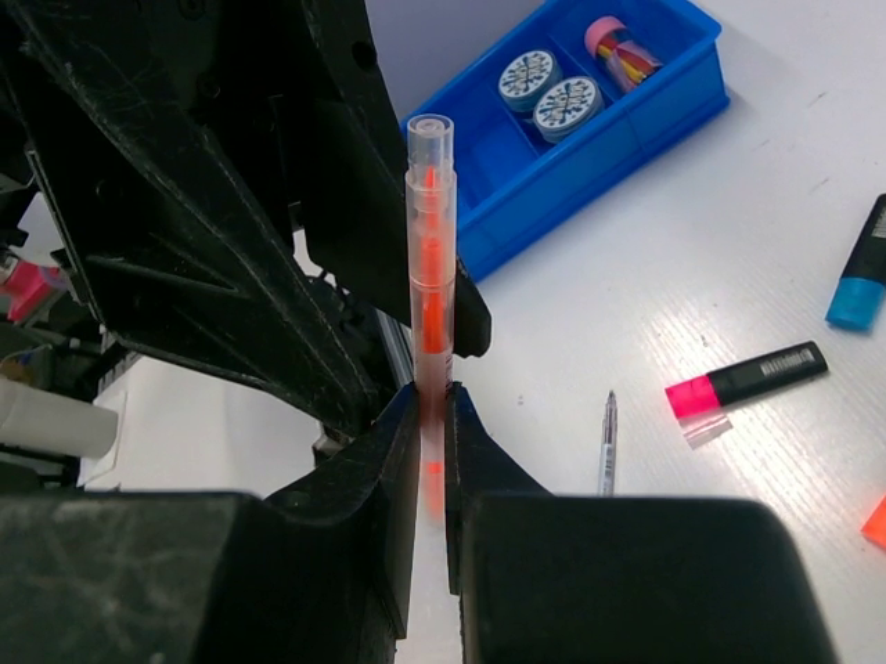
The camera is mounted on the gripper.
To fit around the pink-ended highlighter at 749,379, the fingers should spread 0.024 m.
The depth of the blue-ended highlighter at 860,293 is 0.363 m.
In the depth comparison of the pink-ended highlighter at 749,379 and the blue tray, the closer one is the pink-ended highlighter.
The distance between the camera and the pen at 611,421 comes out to 0.434 m.
